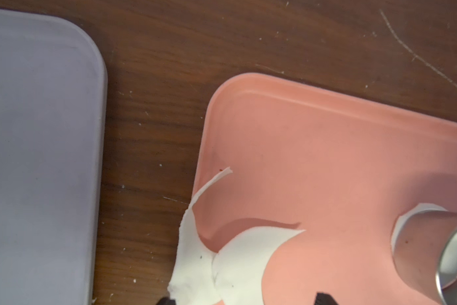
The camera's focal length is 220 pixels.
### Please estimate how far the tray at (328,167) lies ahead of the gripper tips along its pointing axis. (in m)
Approx. 0.097 m.

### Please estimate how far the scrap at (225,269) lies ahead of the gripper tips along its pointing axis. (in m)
Approx. 0.047 m.

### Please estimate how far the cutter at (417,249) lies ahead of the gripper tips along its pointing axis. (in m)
Approx. 0.059 m.

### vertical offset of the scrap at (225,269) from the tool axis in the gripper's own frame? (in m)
Shift 0.038 m down.

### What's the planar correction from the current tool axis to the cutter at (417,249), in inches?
It's 5.3 in right and 1.3 in down.

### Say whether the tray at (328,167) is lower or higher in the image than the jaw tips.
In the image, the tray at (328,167) appears higher than the jaw tips.

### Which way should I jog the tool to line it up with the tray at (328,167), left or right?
The answer is right.

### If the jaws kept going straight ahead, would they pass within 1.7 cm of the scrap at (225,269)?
Nope

